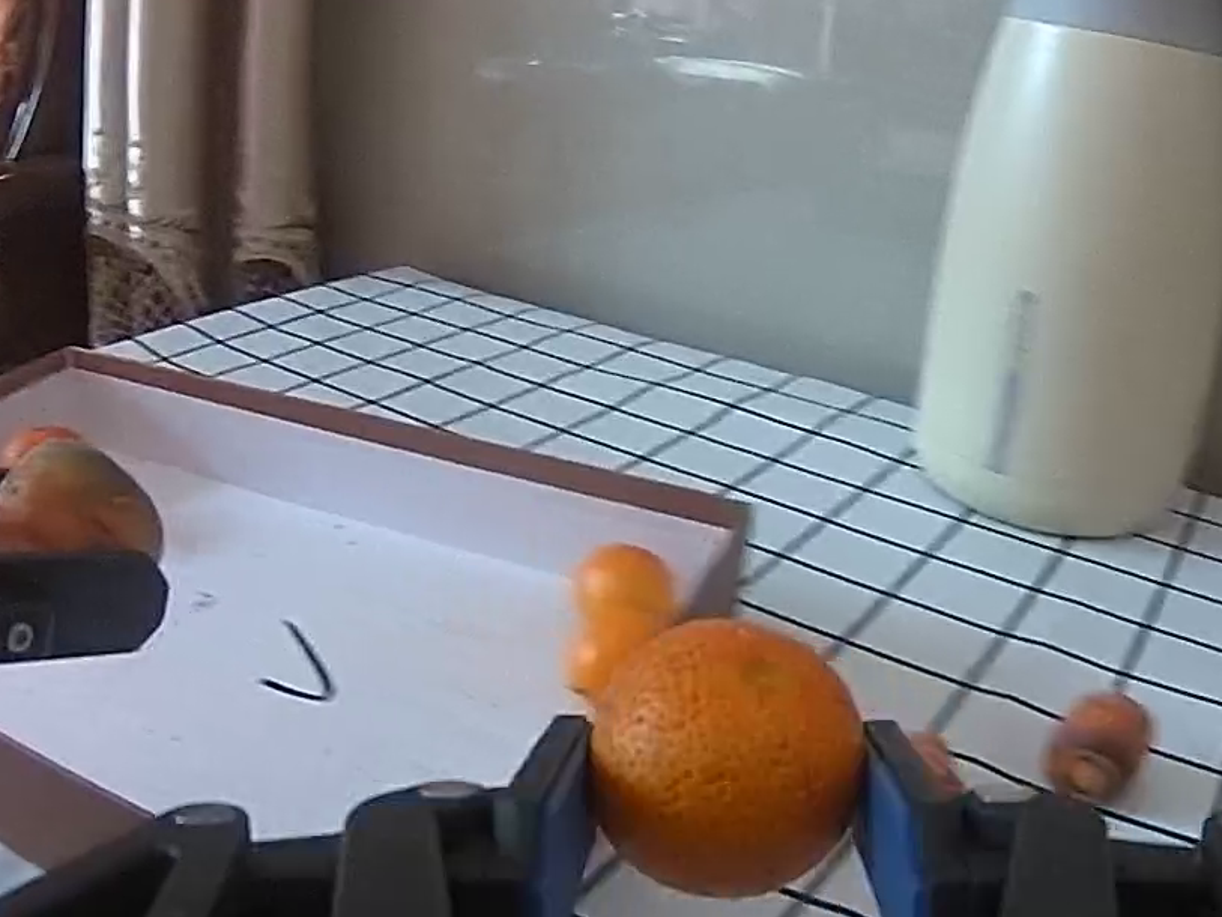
The large orange at x=725, y=750 is fixed. To meet it, should the small orange at x=617, y=575 go farther from the camera or closer to the camera? Reply with one of those two words.
Closer

For the large orange at x=725, y=750, the stationary target, which direction must the cream thermos jug be moved horizontally in the image?
Left

Horizontal direction for moving the small orange at x=617, y=575 to the cream thermos jug? (left/right)
Right

Hey, can you tell me if the large orange at x=725, y=750 is wider than 0.053 m? Write 1 for yes and 0 for no.
0

With respect to the cream thermos jug, where is the large orange at x=725, y=750 in depth from the camera: farther or closer?
Closer

Which vertical direction in the frame gets the large orange at x=725, y=750 over to the cream thermos jug?
Up

